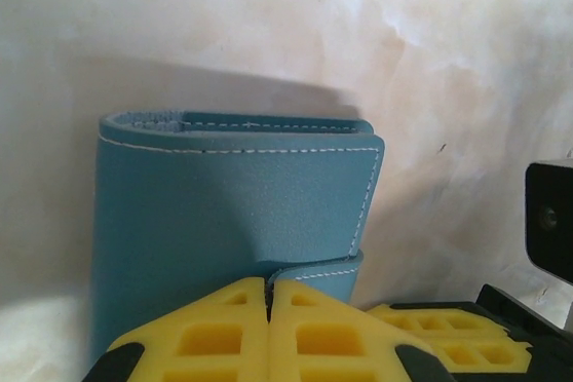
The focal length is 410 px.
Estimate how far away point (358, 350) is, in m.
0.07
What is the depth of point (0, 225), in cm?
8.4
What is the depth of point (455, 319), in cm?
14.6
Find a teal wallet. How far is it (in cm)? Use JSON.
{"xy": [213, 200], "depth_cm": 8.6}
